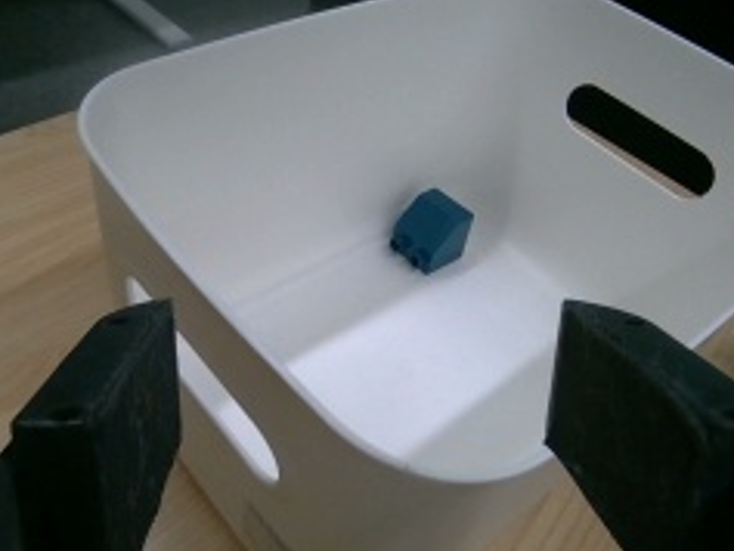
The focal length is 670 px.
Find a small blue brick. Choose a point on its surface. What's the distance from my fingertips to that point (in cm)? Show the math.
Where the fingertips would meet: pixel (358, 358), depth ≈ 11.4 cm
Small blue brick: pixel (432, 230), depth ≈ 37.4 cm
Forward = object depth - fingertip depth = 37.4 - 11.4 = 26.0 cm
Right of the fingertips ≈ 6.3 cm
Down from the fingertips ≈ -5.4 cm
Distance = √(forward² + right² + down²) = √(26.0² + 6.3² + (-5.4)²) = 27.3 cm
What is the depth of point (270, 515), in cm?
21.0
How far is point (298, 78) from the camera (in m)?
0.28
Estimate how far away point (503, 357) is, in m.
0.35
